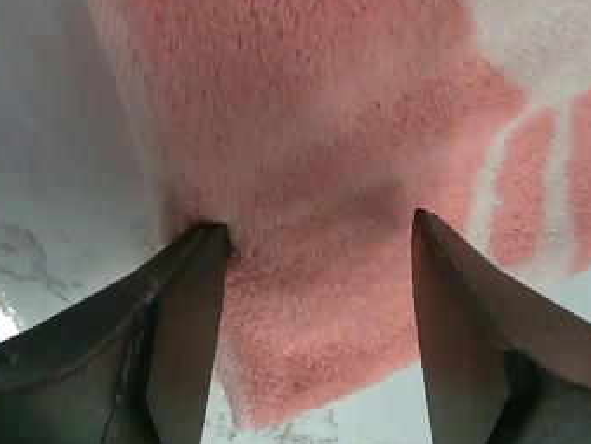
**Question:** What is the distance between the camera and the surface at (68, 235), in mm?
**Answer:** Looks like 141 mm.

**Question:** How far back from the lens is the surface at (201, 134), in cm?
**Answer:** 12.7 cm or so.

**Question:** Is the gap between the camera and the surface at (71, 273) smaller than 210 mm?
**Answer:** yes

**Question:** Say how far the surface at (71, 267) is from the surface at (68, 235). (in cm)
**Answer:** Best guess: 0.9 cm.

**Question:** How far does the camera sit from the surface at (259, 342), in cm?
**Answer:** That's 16.0 cm.

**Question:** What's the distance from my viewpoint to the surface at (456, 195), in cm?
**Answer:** The surface at (456, 195) sits about 16.1 cm away.

